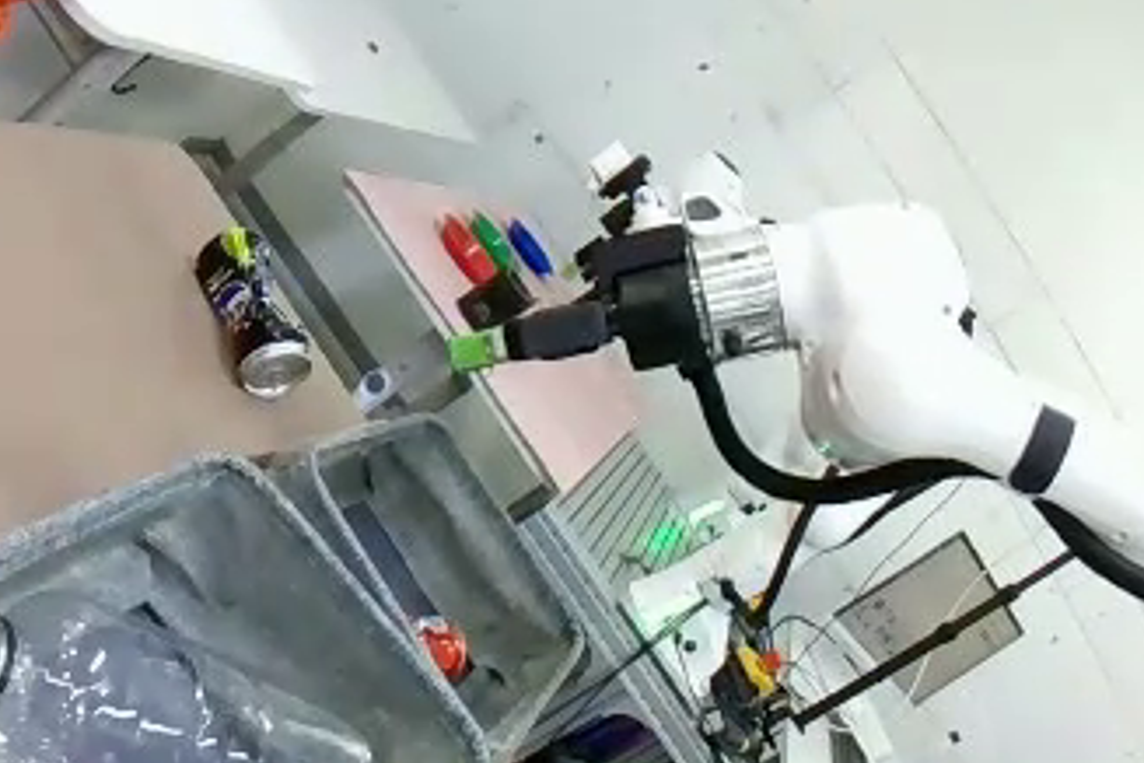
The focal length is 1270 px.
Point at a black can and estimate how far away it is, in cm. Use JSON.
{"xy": [267, 344], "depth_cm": 91.6}
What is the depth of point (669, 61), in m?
2.839
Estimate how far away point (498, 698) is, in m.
0.969
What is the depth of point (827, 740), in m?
2.416
